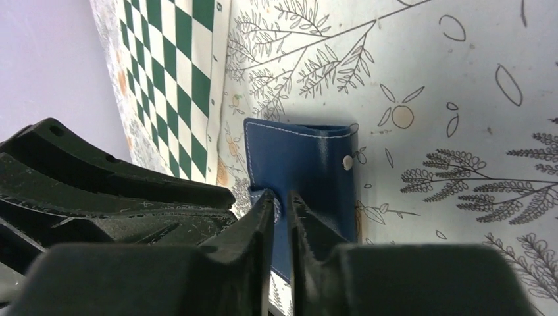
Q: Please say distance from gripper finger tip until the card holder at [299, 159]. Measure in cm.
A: 2.2
